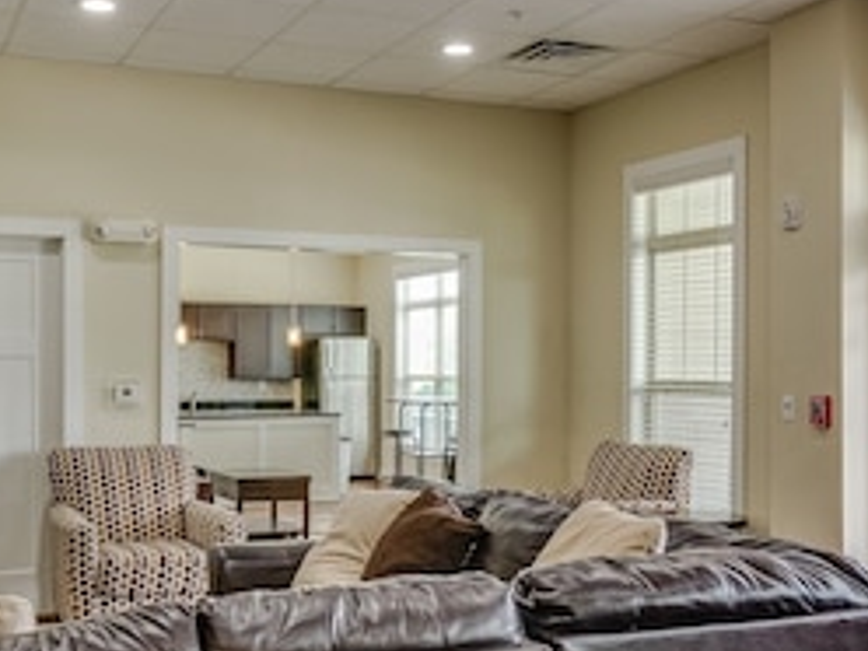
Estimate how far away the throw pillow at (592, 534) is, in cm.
329.5
